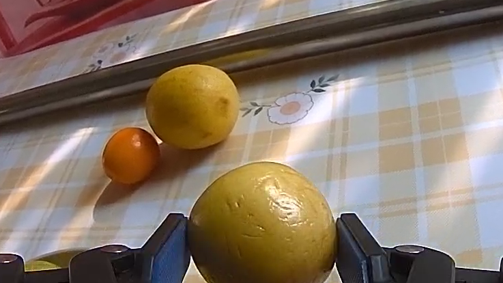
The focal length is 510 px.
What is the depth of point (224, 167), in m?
0.322
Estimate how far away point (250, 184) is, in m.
0.124
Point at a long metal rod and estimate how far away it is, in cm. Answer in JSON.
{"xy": [371, 25], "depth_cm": 34.1}
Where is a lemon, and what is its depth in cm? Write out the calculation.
Position in the image: (192, 105)
Edge pixels: (145, 107), (238, 107)
Size in pixels = 238 − 145 = 93 px
Real size ≈ 6.1 cm
Depth = focal length × real size / size in pixels = 510 × 6.1 / 93 = 33.5 cm
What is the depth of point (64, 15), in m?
0.739
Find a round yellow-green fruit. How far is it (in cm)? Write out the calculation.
Position in the image: (261, 228)
Edge pixels: (207, 281), (319, 191)
Size in pixels = √((319 − 207)² + (281 − 191)²) = 144 px
Real size ≈ 3.6 cm
Depth = focal length × real size / size in pixels = 510 × 3.6 / 144 = 12.8 cm
